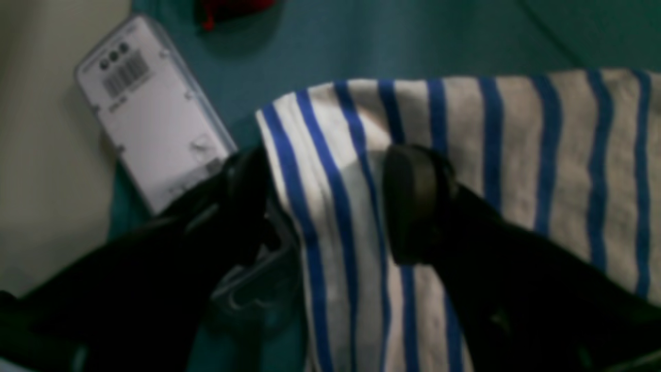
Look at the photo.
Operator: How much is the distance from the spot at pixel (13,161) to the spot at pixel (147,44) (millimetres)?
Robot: 142 millimetres
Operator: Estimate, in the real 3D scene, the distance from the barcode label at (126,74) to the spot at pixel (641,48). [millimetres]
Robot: 216 millimetres
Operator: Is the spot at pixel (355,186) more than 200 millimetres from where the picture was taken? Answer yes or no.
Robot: No
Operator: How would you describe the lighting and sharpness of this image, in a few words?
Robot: Dim and somewhat blurry
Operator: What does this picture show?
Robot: A close-up from a gripper camera shows dark gripper fingers at a piece of striped fabric, with a pale labelled device or box beside it on a teal surface.
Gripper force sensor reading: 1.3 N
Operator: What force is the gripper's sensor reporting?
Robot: The gripper's force sensor is reporting 1.3 N.
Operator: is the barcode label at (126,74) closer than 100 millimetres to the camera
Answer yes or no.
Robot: No
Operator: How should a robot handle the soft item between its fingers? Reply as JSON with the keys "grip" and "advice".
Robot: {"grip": "gentle pinch", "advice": "Grasp a fold of the cloth and lift slowly so it does not snag or slip."}
